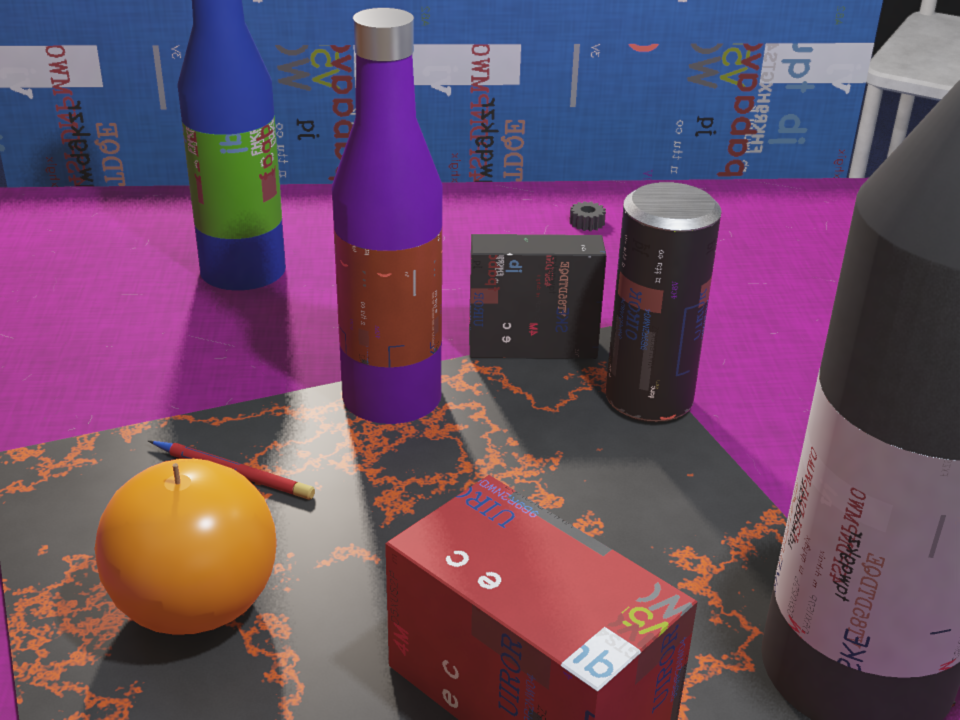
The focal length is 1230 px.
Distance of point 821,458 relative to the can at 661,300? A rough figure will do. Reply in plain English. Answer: Measured point to point, the can at 661,300 and point 821,458 are 20 centimetres apart.
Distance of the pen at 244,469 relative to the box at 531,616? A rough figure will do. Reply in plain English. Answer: Measured point to point, the box at 531,616 and the pen at 244,469 are 24 centimetres apart.
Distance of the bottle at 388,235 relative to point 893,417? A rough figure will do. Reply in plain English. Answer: Measured point to point, point 893,417 and the bottle at 388,235 are 30 centimetres apart.
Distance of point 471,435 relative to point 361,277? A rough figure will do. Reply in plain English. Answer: Measured point to point, point 361,277 and point 471,435 are 12 centimetres apart.
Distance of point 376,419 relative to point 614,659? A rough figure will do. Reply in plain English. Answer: Measured point to point, point 614,659 and point 376,419 are 28 centimetres apart.
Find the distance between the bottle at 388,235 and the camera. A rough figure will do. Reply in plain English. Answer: Looking through the camera, the bottle at 388,235 is about 65 centimetres away.
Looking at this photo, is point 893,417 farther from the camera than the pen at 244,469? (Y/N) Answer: N.
